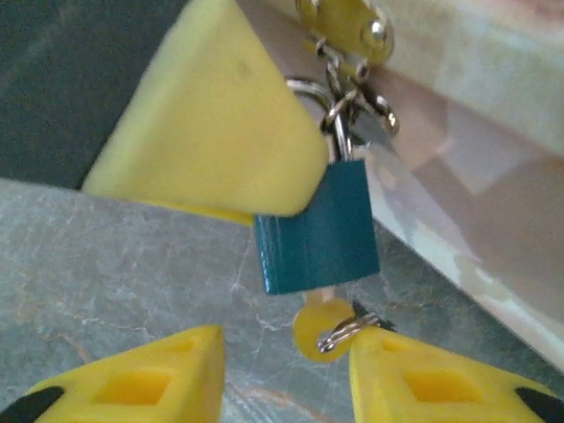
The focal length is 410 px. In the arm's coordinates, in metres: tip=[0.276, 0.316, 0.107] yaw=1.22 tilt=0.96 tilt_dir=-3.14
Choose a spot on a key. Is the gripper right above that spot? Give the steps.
Key: pixel (324, 328)
Where the gripper would land: (288, 344)
Offset right in the image ≈ 0.008 m
Offset up in the image ≈ 0.003 m
Image right, in the arm's axes = (cos(yaw), sin(yaw)) = (cos(1.22), sin(1.22)) = (0.344, 0.939)
Image up, in the arm's axes = (-sin(yaw), cos(yaw)) = (-0.939, 0.344)
Move = offset right × image right + offset up × image up = 0.008 × (0.344, 0.939) + 0.003 × (-0.939, 0.344) = (0.000, 0.009) m
Target = tip + move = (0.276, 0.316) + (0.000, 0.009) = (0.276, 0.325) m
Distance to move = √(0.000² + 0.009²) = 0.009 m
Lined up (within 0.02 m)? 0.009 < 0.02, so yes
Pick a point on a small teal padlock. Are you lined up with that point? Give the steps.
Small teal padlock: pixel (319, 236)
Where the gripper would land: (288, 344)
Offset right in the image ≈ 0.015 m
Offset up in the image ≈ 0.019 m
Image right, in the arm's axes = (cos(yaw), sin(yaw)) = (cos(1.22), sin(1.22)) = (0.344, 0.939)
Image up, in the arm's axes = (-sin(yaw), cos(yaw)) = (-0.939, 0.344)
Move = offset right × image right + offset up × image up = 0.015 × (0.344, 0.939) + 0.019 × (-0.939, 0.344) = (-0.013, 0.021) m
Target = tip + move = (0.276, 0.316) + (-0.013, 0.021) = (0.263, 0.337) m
Distance to move = √((-0.013)² + 0.021²) = 0.025 m
Lined up (within 0.02 m)? 0.025 ≥ 0.02, so no
